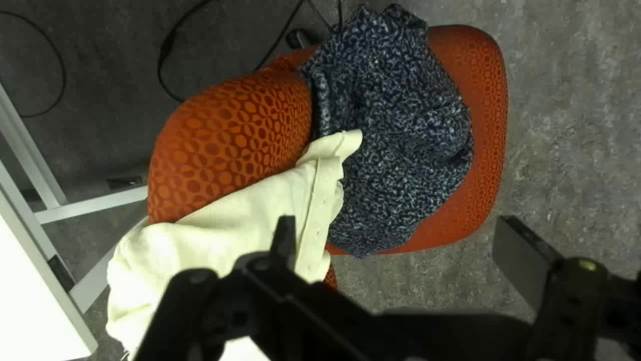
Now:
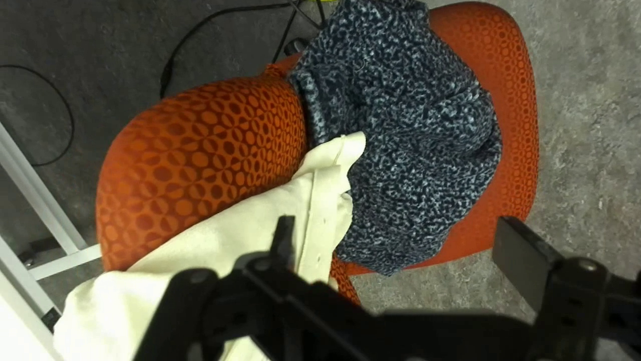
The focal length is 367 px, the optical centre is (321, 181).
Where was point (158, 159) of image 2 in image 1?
[209, 137]
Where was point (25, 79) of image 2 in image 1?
[19, 28]
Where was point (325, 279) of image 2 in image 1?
[322, 249]
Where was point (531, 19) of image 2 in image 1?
[512, 43]
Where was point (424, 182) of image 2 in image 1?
[405, 179]
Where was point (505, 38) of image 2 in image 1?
[488, 62]
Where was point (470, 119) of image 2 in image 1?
[451, 130]
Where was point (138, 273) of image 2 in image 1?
[188, 225]
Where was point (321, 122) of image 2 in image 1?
[327, 117]
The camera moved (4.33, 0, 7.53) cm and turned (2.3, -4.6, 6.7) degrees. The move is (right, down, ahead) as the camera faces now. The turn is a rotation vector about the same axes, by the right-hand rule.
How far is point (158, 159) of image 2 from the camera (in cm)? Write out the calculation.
Match in image 1: (209, 137)
Lens distortion: small
Without the rotation = (209, 137) rotated by (-2.3, 4.6, -6.7) degrees = (237, 164)
Disparity in x = 237 - 158 = 79 px
Pixels from centre = 237 - 321 = -84 px
Depth = (focal length · move right - pixels from centre · move ahead) / disparity = (367 · 4.33 - (-84) · 7.53) / 79 = (1589.11 - (-632.52)) / 79 = 2221.63 / 79 = 28.1 cm
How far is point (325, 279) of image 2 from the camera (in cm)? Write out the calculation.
Match in image 1: (322, 249)
Lens distortion: small
Without the rotation = (322, 249) rotated by (-2.3, 4.6, -6.7) degrees = (361, 262)
Disparity in x = 361 - 325 = 36 px
Pixels from centre = 361 - 321 = 40 px
Depth = (focal length · move right - pixels from centre · move ahead) / disparity = (367 · 4.33 - 40 · 7.53) / 36 = (1589.11 - 301.2) / 36 = 1287.91 / 36 = 35.8 cm
